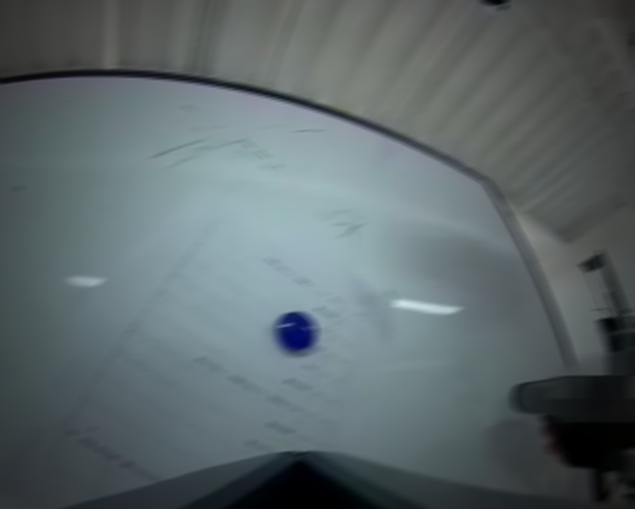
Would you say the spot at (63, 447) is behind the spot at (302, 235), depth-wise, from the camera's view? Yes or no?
no
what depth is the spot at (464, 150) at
roughly 162.4 cm
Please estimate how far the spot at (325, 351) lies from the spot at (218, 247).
roughly 11.3 cm
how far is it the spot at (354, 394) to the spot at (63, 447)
roughly 18.7 cm
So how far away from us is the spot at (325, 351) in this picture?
roughly 19.0 cm
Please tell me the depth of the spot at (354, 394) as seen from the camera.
roughly 17.8 cm
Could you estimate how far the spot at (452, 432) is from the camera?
roughly 19.1 cm
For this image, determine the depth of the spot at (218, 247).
roughly 20.3 cm
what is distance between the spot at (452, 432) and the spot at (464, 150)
roughly 182.8 cm
